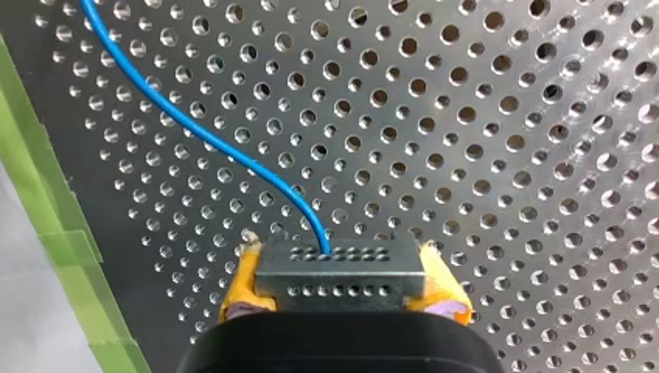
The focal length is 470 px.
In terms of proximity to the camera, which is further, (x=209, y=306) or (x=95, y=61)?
(x=209, y=306)

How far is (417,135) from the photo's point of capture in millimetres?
247

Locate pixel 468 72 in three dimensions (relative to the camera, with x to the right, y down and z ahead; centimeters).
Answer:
(6.7, -6.2, 23.0)

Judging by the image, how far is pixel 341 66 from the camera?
0.787ft

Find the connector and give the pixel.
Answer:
[339,271]

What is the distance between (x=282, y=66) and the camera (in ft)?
0.805

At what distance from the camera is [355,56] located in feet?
0.776

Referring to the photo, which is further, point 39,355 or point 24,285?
point 39,355

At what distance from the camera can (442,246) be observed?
27.0cm

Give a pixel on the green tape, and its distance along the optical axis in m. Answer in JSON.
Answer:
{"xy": [66, 240], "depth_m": 0.320}

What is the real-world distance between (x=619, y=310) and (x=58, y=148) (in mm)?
345

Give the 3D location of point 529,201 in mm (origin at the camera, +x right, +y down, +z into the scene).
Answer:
(105, 1, 249)

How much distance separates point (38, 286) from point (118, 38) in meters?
0.203

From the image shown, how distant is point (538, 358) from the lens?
11.25 inches

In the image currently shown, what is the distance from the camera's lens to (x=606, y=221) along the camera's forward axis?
24.6cm

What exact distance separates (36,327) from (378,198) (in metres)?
0.292

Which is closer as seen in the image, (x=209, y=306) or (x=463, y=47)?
(x=463, y=47)

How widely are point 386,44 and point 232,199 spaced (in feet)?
0.417

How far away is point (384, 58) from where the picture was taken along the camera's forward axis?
0.235 metres
